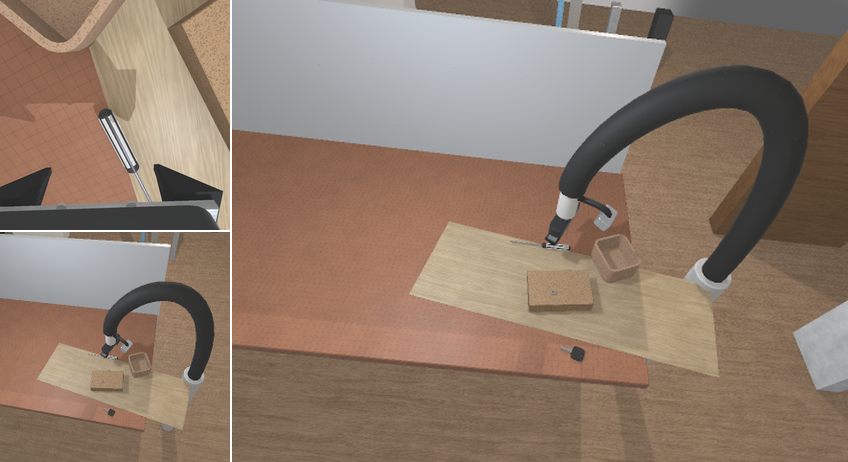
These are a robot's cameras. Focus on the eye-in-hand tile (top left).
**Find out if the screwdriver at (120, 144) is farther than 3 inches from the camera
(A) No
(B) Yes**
(B) Yes

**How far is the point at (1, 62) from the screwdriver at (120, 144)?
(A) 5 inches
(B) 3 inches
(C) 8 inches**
(A) 5 inches

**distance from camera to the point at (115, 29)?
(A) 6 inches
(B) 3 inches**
(A) 6 inches

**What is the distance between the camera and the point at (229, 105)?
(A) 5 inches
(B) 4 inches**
(A) 5 inches

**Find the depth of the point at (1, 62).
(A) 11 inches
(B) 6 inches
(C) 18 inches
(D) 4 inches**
(B) 6 inches

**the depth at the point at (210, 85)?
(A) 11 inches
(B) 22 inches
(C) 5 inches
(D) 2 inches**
(C) 5 inches

